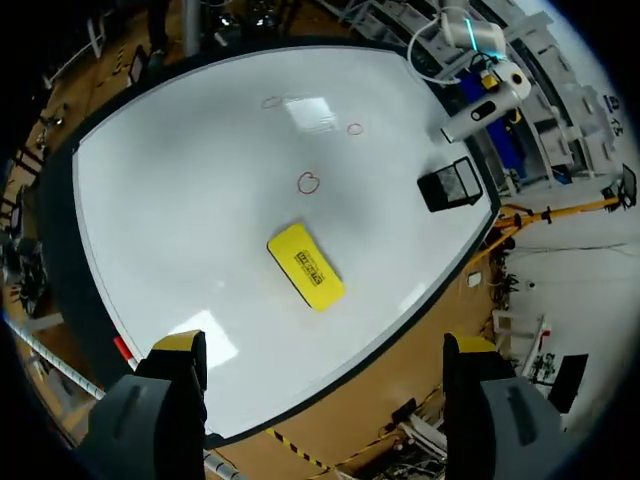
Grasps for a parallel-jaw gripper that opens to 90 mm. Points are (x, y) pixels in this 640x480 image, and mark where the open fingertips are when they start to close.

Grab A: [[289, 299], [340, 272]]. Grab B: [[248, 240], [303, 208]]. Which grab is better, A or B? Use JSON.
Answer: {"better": "A", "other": "misses"}

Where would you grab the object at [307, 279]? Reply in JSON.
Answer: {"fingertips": [[282, 285], [325, 253]]}

